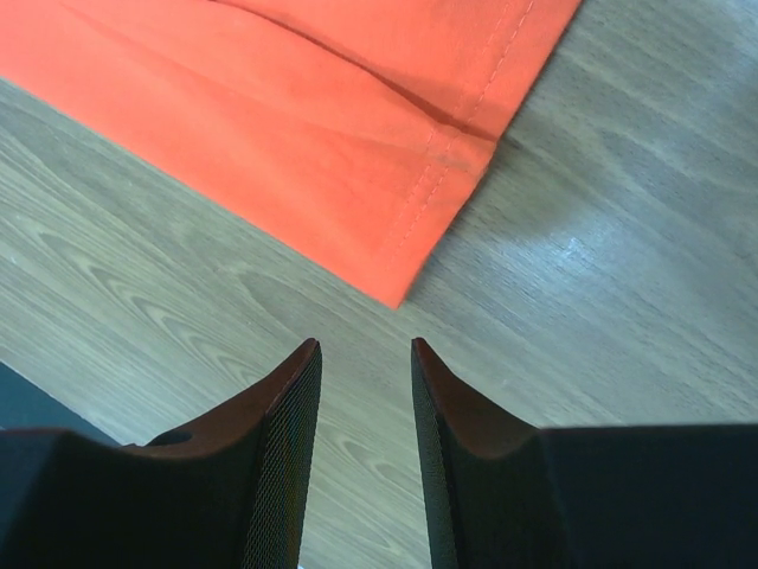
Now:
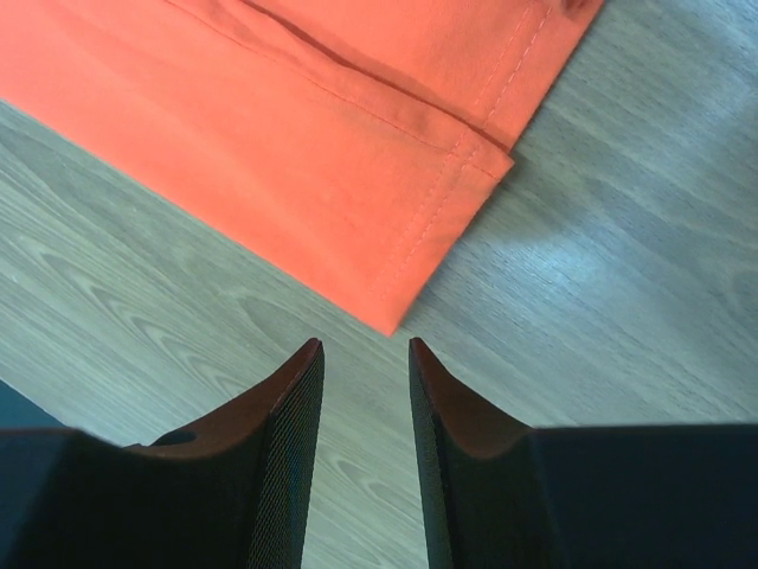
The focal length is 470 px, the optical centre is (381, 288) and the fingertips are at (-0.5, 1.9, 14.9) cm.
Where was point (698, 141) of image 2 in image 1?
[726, 85]
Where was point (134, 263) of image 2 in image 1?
[132, 240]
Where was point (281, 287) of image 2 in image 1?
[282, 261]
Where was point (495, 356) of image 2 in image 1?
[506, 328]
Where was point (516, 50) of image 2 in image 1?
out of view
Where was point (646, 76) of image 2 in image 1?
[669, 14]
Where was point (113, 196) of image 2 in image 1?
[107, 169]
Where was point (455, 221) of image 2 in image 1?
[462, 182]
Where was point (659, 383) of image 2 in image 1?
[678, 353]
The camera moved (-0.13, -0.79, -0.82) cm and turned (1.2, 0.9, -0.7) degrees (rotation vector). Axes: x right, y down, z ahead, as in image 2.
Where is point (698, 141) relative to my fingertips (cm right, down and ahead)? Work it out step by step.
Match in image 1: (726, 85)
Lens distortion: small
With the camera's turn undone = (726, 85) rotated by (-1.2, -0.9, 0.7) degrees = (714, 103)
Shift in y = 103 - 141 = -38 px
Pixels from centre = 103 - 288 = -185 px
Depth = (focal length * move down - pixels from centre * move ahead) / shift = (470 * (-0.79) - (-185) * (-0.82)) / (-38) = (-371.3 - 151.7) / (-38) = -523 / (-38) = 13.8 cm
Right of the camera = (x - centre x) * depth / focal length = (698 - 381) * 13.8 / 470 = 9.3 cm
Down from the camera = (y - centre y) * depth / focal length = (141 - 288) * 13.8 / 470 = -4.3 cm
Offset = (right, down, depth) - fingertips = (9.3, -4.3, 13.8) - (-0.5, 1.9, 14.9) = (9.8, -6.2, -1.1) cm
Between the fingers? no
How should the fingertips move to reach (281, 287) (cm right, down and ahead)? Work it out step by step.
Match in image 1: (282, 261)
Lens distortion: small
With the camera's turn undone = (282, 261) rotated by (-1.2, -0.9, 0.7) degrees = (275, 270)
Shift in y = 270 - 287 = -17 px
Pixels from centre = 270 - 288 = -18 px
Depth = (focal length * move down - pixels from centre * move ahead) / shift = (470 * (-0.79) - (-18) * (-0.82)) / (-17) = (-371.3 - 14.76) / (-17) = -386.06 / (-17) = 22.7 cm
Right of the camera = (x - centre x) * depth / focal length = (281 - 381) * 22.7 / 470 = -4.8 cm
Down from the camera = (y - centre y) * depth / focal length = (287 - 288) * 22.7 / 470 = 0.0 cm
Offset = (right, down, depth) - fingertips = (-4.8, 0.0, 22.7) - (-0.5, 1.9, 14.9) = (-4.3, -1.9, 7.8) cm
Between the fingers? no
